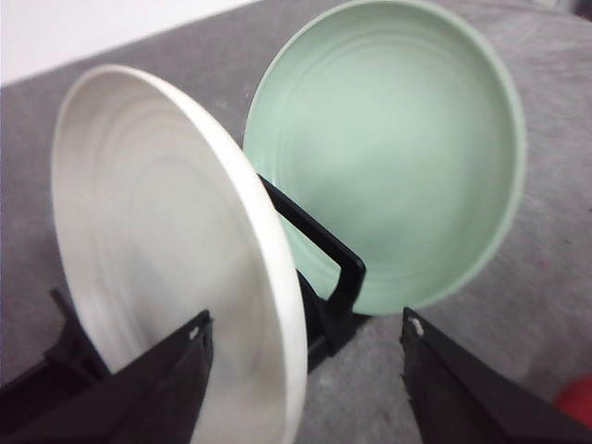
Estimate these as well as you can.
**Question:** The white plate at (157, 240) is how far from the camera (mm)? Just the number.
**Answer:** 233

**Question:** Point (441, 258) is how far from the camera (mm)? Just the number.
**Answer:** 264

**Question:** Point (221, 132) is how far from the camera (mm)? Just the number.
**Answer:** 145

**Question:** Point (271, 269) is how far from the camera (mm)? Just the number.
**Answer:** 130

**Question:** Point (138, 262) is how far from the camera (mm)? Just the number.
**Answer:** 250

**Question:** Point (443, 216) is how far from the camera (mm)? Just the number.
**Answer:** 269

